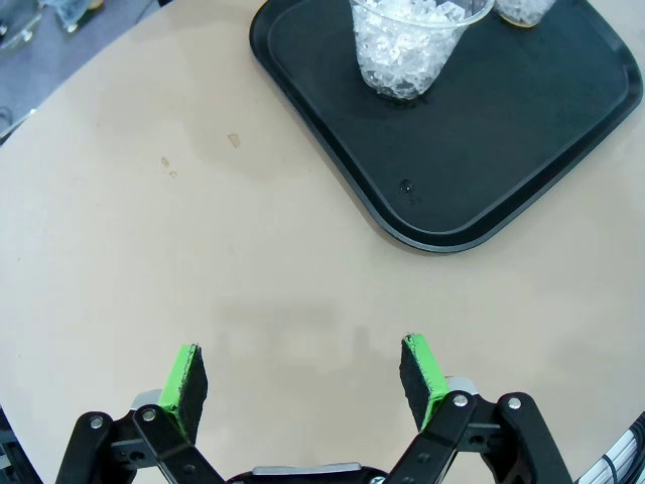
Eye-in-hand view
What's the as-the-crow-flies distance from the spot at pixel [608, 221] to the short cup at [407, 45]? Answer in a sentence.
My estimate is 8.4 inches.
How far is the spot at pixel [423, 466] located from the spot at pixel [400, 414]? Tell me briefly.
Close to 6.9 inches.
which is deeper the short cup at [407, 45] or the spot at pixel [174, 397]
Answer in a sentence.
The short cup at [407, 45] is more distant.
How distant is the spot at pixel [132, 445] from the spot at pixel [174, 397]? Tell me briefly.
Best guess: 0.8 inches.
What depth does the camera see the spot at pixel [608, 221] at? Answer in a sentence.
That's 9.2 inches.
